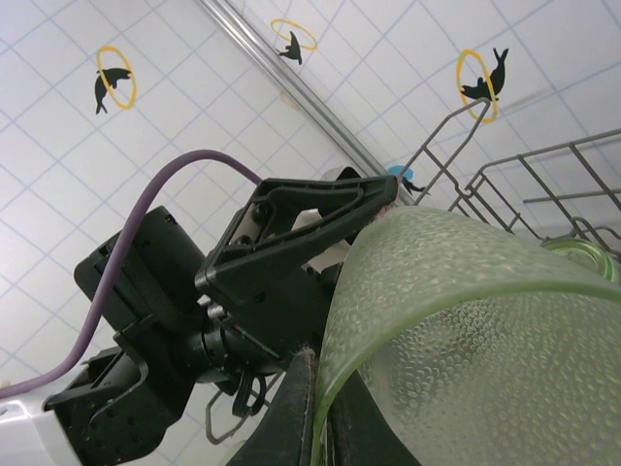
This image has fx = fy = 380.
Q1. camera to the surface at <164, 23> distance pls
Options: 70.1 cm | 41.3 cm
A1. 70.1 cm

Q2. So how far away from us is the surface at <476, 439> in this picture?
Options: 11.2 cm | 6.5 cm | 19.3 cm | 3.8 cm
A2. 11.2 cm

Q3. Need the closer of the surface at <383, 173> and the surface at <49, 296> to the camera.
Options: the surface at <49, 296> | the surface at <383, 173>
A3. the surface at <49, 296>

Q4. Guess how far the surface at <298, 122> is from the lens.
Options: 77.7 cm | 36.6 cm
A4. 77.7 cm

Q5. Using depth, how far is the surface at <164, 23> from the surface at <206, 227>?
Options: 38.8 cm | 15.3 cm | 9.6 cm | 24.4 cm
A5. 38.8 cm

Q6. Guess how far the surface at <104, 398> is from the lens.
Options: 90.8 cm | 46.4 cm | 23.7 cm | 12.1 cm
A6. 23.7 cm

